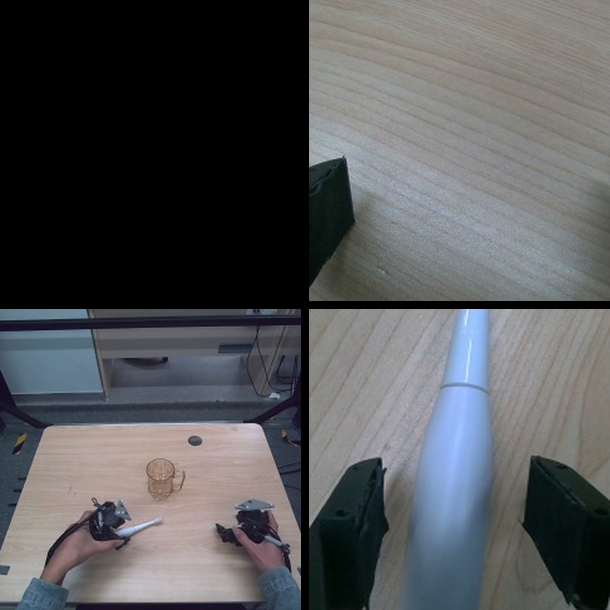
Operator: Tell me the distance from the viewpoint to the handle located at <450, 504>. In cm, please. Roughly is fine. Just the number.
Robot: 10
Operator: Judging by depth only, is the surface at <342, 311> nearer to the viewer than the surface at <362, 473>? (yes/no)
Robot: No.
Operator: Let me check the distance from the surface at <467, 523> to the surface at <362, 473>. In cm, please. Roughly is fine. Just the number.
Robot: 4
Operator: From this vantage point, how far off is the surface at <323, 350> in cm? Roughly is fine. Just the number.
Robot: 13
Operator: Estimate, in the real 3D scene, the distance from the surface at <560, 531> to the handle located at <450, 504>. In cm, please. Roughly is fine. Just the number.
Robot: 3
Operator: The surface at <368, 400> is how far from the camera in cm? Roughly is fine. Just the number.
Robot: 12
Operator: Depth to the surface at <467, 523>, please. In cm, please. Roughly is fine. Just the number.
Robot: 10
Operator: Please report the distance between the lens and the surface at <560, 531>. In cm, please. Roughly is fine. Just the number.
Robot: 8
